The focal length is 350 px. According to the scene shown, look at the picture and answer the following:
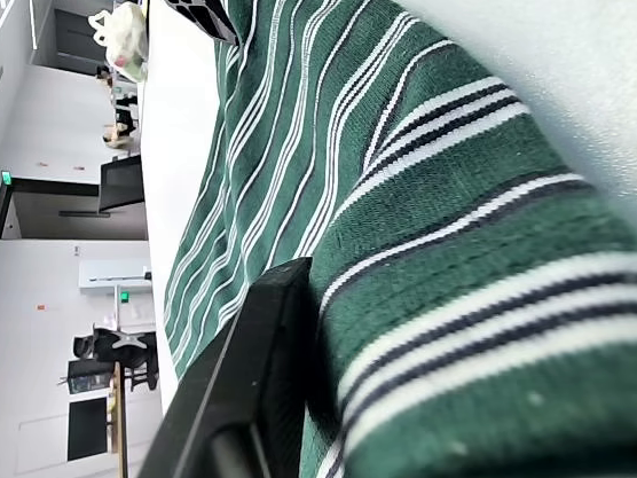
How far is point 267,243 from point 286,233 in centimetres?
1.9

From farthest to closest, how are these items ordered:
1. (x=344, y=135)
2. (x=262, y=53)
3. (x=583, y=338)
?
(x=262, y=53) > (x=344, y=135) > (x=583, y=338)

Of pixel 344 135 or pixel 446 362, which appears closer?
pixel 446 362

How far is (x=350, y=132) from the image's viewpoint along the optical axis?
4.20 inches

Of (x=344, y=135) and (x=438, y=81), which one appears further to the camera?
(x=344, y=135)

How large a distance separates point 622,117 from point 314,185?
0.091 metres

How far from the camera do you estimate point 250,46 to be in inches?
7.96

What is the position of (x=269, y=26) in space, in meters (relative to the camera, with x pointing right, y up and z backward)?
(-0.025, 0.108, -0.181)

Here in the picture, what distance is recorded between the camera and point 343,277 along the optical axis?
0.220 ft

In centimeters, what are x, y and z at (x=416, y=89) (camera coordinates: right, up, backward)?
(2.3, 3.4, -8.1)

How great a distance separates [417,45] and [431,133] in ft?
0.119

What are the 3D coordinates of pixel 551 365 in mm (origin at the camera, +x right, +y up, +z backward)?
(42, -23, -61)

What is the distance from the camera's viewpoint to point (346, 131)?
4.27 inches

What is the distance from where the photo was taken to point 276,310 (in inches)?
2.57

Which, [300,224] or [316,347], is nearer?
[316,347]

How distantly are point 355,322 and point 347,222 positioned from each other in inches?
0.78

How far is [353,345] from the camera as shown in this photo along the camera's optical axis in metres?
0.062

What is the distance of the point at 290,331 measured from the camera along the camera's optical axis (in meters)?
0.064

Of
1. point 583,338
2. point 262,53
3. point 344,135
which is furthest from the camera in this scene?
point 262,53

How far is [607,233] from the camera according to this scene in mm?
60

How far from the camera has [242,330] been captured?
2.43 inches

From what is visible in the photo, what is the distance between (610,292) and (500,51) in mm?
57

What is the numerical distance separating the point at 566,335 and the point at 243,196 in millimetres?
167
